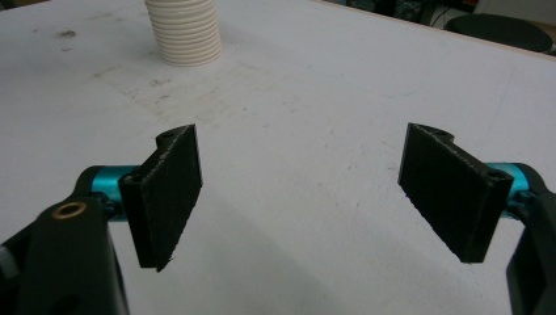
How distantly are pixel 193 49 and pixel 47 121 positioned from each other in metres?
0.154

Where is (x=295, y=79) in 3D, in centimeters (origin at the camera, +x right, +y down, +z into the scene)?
(1.9, -8.2, 30.1)

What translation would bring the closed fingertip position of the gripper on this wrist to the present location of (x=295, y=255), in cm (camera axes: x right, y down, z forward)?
(0.1, 5.0, 5.1)

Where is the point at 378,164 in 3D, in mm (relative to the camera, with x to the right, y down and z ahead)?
(75, 6, 214)

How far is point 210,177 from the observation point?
20.5 cm

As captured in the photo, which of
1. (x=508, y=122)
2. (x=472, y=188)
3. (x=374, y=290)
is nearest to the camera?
(x=472, y=188)

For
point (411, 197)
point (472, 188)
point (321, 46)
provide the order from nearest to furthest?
point (472, 188), point (411, 197), point (321, 46)

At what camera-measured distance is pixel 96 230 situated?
0.197ft

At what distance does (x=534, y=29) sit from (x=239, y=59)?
1130mm

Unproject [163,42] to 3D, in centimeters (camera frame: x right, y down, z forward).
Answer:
(-12.6, -12.6, 31.3)

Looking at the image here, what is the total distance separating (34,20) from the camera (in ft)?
1.398

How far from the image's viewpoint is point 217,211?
184mm

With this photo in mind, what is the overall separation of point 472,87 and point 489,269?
8.16 inches

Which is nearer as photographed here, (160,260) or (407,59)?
(160,260)

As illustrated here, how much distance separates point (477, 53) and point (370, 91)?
174 millimetres

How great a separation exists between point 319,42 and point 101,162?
285mm

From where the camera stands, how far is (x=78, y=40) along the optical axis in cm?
37.8

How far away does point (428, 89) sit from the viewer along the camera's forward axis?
0.943 ft

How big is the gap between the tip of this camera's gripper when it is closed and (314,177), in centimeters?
9.4

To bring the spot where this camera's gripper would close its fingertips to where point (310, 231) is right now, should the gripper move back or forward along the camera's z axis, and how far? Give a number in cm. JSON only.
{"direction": "forward", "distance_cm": 6.2}

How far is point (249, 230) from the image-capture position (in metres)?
0.175

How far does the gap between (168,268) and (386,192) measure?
5.71 inches

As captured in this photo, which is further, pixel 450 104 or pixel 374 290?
pixel 450 104

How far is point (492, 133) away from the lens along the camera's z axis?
0.240 m

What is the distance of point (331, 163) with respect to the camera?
214 millimetres

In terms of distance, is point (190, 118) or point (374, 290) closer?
point (374, 290)

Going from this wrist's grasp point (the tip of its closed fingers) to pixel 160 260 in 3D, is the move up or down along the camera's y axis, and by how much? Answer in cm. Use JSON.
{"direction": "down", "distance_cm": 2.2}
